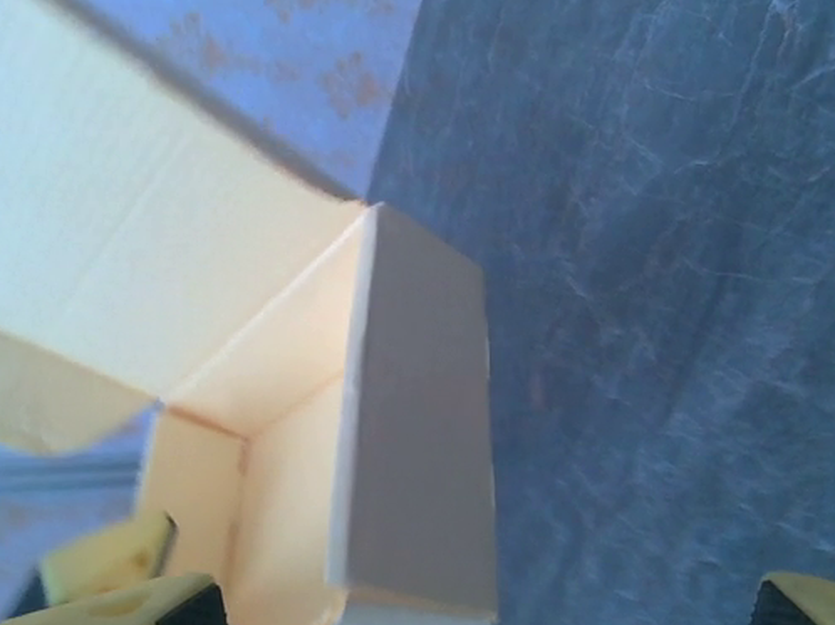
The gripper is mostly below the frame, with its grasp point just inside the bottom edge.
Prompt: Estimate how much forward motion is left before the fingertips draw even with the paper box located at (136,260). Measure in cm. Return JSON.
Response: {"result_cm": 12.2}

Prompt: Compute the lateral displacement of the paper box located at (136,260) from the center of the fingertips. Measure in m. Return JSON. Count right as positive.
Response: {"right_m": -0.106}

